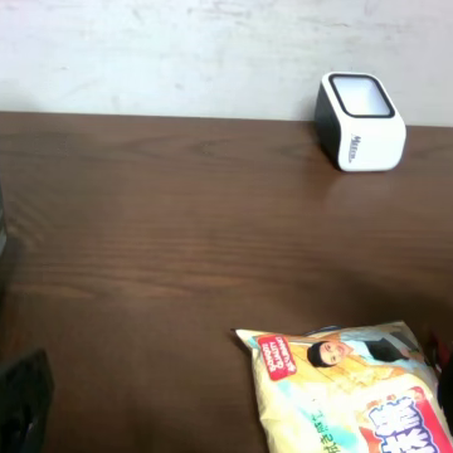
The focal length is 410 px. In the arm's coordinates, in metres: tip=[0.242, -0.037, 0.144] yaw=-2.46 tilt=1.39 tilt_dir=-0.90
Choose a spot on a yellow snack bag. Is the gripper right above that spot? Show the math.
Yellow snack bag: pixel (354, 397)
Going straight down, the gripper lands: below the picture
Offset right in the picture ≈ 0.085 m
Offset up in the picture ≈ 0.084 m
Picture right, in the arm's axes = (cos(yaw), sin(yaw)) = (cos(-2.46), sin(-2.46)) = (-0.777, -0.630)
Picture up, in the arm's axes = (-sin(yaw), cos(yaw)) = (0.630, -0.777)
Move = offset right × picture right + offset up × picture up = 0.085 × (-0.777, -0.630) + 0.084 × (0.630, -0.777) = (-0.013, -0.119) m
New position = tip + move = (0.242, -0.037) + (-0.013, -0.119) = (0.229, -0.156) m
Length of the move = √((-0.013)² + (-0.119)²) = 0.120 m
Lined up (within 0.02 m)? 0.120 ≥ 0.02, so no
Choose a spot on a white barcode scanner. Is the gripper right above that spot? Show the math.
White barcode scanner: pixel (360, 120)
Going straight down, the gripper lands: below the picture
Offset right in the picture ≈ 0.146 m
Offset up in the picture ≈ 0.406 m
Picture right, in the arm's axes = (cos(yaw), sin(yaw)) = (cos(-2.46), sin(-2.46)) = (-0.777, -0.630)
Picture up, in the arm's axes = (-sin(yaw), cos(yaw)) = (0.630, -0.777)
Move = offset right × picture right + offset up × picture up = 0.146 × (-0.777, -0.630) + 0.406 × (0.630, -0.777) = (0.142, -0.407) m
New position = tip + move = (0.242, -0.037) + (0.142, -0.407) = (0.384, -0.444) m
Length of the move = √(0.142² + (-0.407)²) = 0.431 m
Lined up (within 0.02 m)? 0.431 ≥ 0.02, so no
